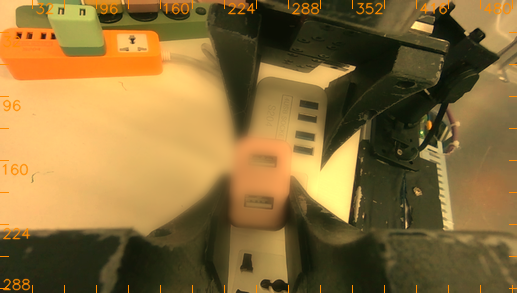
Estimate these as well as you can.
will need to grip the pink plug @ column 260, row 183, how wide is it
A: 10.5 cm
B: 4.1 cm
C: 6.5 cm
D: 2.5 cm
D
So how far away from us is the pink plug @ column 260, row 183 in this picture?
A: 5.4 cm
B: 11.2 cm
B
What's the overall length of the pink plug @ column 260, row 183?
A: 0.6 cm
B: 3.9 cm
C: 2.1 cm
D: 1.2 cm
B
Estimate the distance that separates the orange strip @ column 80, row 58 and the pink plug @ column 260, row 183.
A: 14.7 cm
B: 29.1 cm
B
